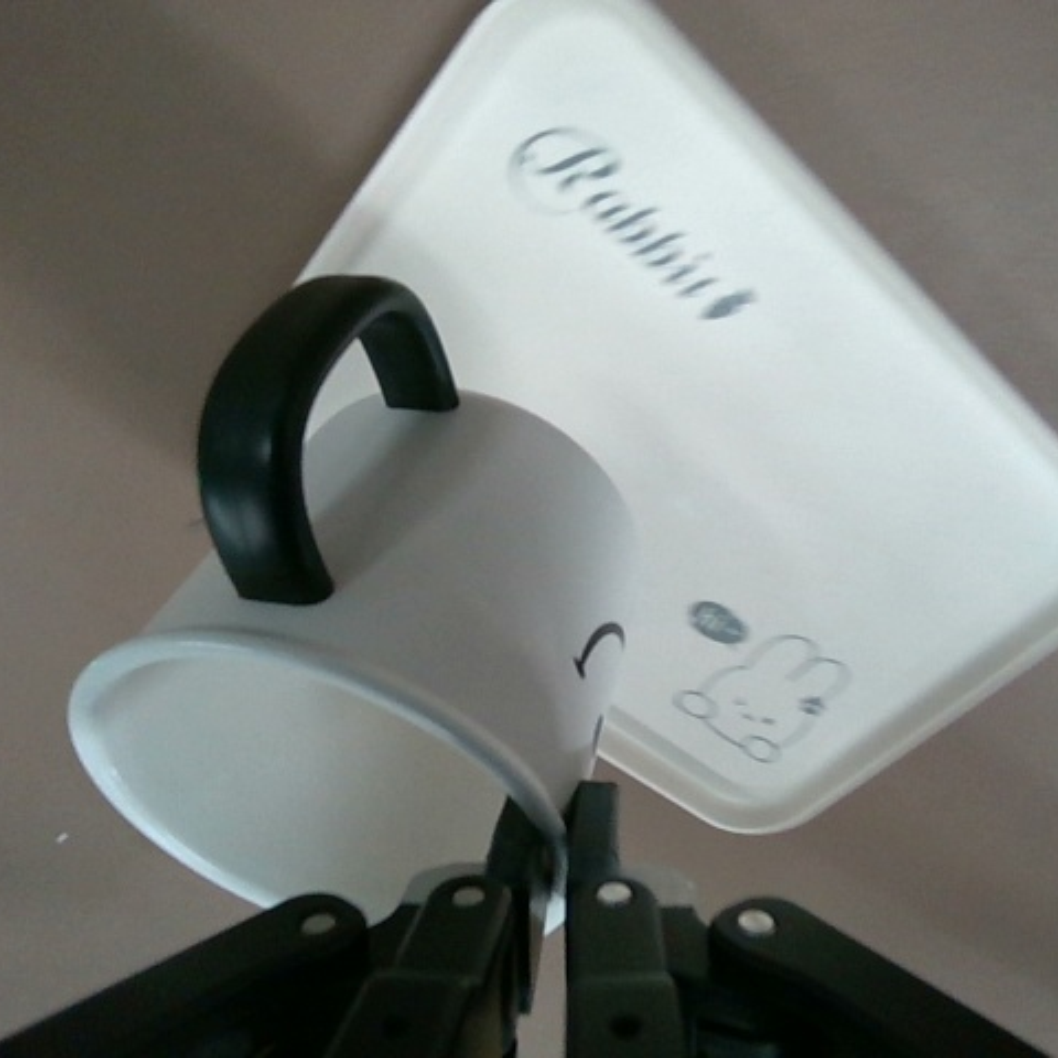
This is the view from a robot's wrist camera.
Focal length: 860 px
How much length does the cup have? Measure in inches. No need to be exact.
about 5 inches
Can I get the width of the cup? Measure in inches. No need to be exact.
about 3 inches
